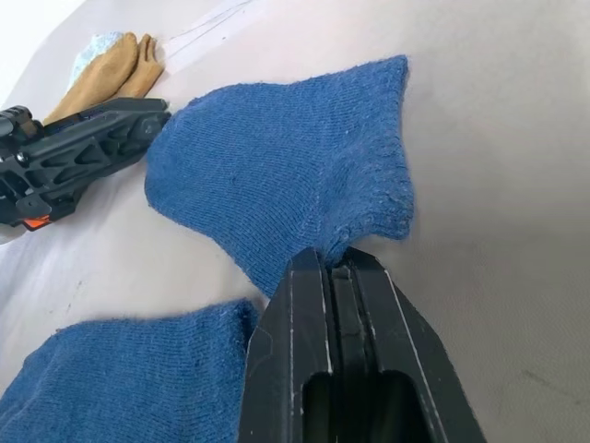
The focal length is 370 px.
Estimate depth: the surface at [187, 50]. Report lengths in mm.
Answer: 248 millimetres or so.
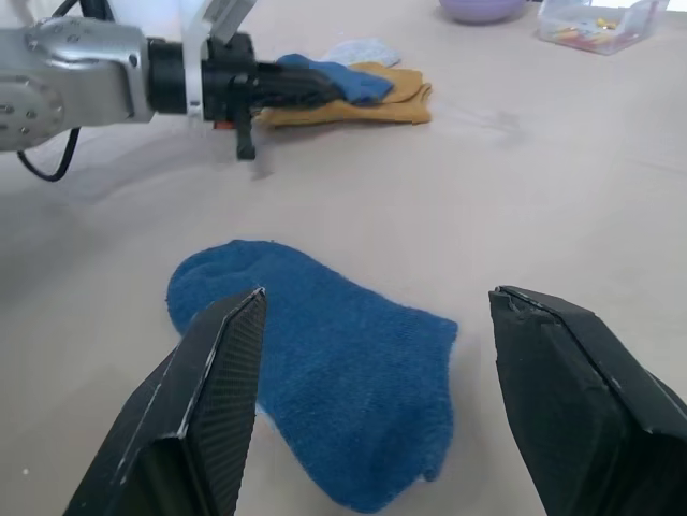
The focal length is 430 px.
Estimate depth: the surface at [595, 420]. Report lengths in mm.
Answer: 61 millimetres or so.
